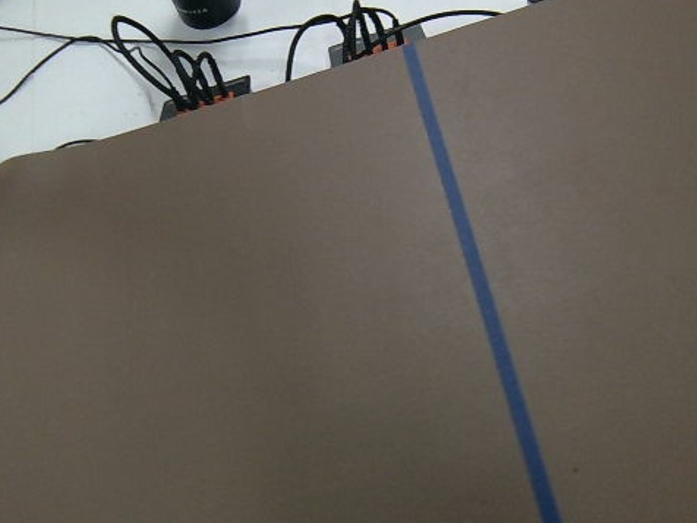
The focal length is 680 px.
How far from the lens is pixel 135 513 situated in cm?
39.8

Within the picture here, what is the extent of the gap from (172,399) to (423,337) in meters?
0.164

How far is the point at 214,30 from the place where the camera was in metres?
0.693

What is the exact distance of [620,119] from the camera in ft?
1.544

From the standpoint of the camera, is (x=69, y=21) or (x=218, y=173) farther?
(x=69, y=21)

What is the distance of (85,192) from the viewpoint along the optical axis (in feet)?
1.649

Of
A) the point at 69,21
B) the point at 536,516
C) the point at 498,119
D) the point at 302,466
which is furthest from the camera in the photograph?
the point at 69,21

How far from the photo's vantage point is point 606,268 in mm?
426

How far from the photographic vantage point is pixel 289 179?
1.590 feet

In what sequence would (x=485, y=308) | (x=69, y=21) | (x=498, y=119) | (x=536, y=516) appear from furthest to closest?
1. (x=69, y=21)
2. (x=498, y=119)
3. (x=485, y=308)
4. (x=536, y=516)

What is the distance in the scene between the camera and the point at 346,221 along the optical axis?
0.464 m

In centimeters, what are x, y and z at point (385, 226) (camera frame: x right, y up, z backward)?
(2.5, 2.4, -45.8)

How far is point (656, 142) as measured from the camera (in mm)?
459

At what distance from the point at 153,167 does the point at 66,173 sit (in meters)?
0.068

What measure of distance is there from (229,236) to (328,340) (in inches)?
4.19

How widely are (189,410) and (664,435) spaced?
28.1cm

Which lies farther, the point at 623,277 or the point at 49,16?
the point at 49,16

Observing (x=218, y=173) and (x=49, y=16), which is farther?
(x=49, y=16)

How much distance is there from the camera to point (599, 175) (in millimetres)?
454

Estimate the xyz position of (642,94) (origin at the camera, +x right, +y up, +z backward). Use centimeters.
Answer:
(20.5, 11.7, -47.7)

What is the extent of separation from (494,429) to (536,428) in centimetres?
2.4

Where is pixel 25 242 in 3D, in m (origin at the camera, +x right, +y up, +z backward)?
(-0.235, 0.014, -0.491)

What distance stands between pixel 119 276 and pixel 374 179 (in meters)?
0.190
